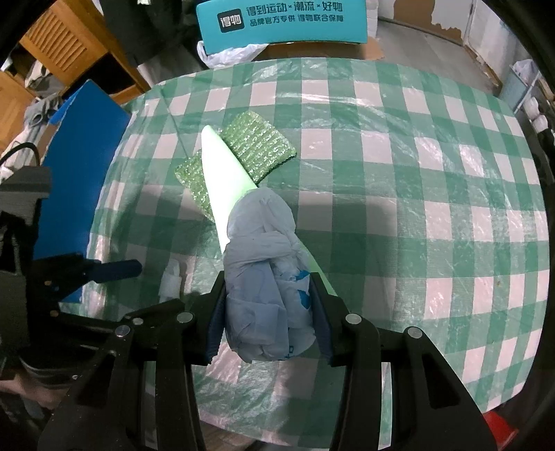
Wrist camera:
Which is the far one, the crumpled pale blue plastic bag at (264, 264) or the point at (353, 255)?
point at (353, 255)

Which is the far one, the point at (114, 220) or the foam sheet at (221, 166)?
point at (114, 220)

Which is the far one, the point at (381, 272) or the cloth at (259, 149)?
cloth at (259, 149)

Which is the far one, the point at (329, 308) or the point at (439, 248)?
point at (439, 248)

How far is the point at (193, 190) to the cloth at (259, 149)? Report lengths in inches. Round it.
3

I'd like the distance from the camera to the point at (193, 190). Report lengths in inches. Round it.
8

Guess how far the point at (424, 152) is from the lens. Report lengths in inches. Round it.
6

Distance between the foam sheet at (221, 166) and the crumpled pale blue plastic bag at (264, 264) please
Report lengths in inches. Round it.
4

